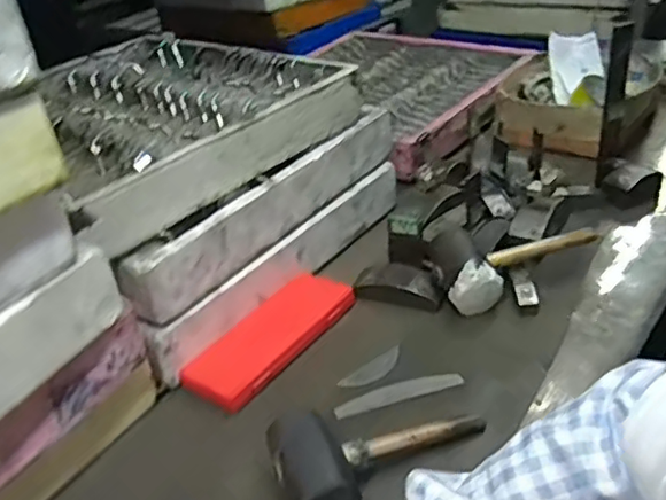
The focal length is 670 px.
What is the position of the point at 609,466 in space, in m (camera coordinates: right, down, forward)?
(0.172, 0.135, 0.416)

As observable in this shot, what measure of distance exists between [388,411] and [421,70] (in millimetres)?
1063

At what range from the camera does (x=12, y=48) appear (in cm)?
51.0

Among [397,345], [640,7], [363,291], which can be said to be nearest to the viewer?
[397,345]

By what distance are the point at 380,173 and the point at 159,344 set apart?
497 mm

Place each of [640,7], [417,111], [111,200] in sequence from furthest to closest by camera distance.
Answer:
[640,7]
[417,111]
[111,200]

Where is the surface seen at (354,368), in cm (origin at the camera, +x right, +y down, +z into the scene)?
(2.7, 15.0, 84.0)

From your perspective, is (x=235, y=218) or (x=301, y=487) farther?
(x=235, y=218)

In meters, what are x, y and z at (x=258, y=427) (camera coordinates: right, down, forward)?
(-0.087, 0.209, 0.788)

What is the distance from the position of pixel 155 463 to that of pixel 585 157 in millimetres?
950

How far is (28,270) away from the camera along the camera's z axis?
59.8 centimetres

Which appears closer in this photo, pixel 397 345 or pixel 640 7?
pixel 397 345

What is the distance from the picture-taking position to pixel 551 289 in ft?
3.182

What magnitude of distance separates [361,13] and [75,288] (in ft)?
6.773

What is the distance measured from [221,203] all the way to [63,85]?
479mm

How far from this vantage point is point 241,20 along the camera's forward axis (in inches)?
86.84

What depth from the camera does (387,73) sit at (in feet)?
5.567

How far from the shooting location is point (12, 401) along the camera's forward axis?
0.610 metres

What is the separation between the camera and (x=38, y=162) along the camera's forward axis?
0.561 meters

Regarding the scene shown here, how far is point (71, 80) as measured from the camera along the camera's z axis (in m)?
1.206

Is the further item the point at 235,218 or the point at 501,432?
the point at 235,218

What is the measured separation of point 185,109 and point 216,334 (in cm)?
36.3

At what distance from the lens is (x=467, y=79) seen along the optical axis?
63.19 inches
